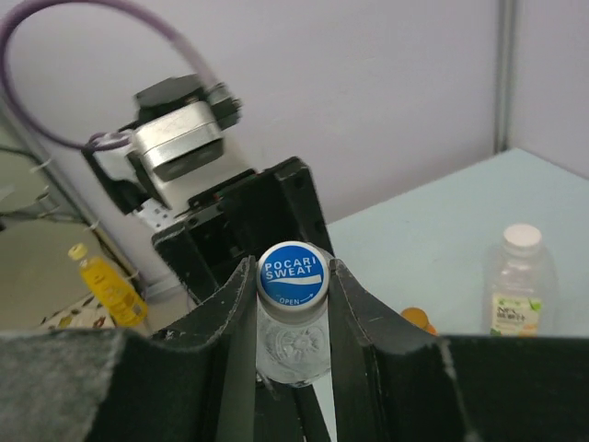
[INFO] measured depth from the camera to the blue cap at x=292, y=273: 5.4 in
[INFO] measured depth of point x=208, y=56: 27.3 in
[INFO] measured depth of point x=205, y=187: 9.0 in
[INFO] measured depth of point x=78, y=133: 27.7 in
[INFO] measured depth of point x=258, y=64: 28.5 in
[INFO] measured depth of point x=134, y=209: 22.1 in
